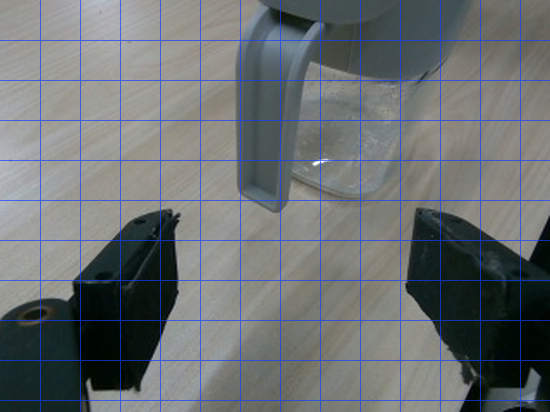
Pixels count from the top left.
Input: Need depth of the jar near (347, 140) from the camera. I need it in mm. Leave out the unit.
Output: 167
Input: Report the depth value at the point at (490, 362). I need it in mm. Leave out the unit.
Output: 70
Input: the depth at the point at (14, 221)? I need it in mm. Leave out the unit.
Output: 171
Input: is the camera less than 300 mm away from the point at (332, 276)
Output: yes
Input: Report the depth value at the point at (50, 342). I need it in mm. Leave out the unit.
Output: 59
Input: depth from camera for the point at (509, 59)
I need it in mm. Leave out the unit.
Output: 274
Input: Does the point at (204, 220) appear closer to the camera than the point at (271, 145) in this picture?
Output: no
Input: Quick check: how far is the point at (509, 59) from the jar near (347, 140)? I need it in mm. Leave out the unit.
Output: 191
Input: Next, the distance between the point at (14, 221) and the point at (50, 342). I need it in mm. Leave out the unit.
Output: 142
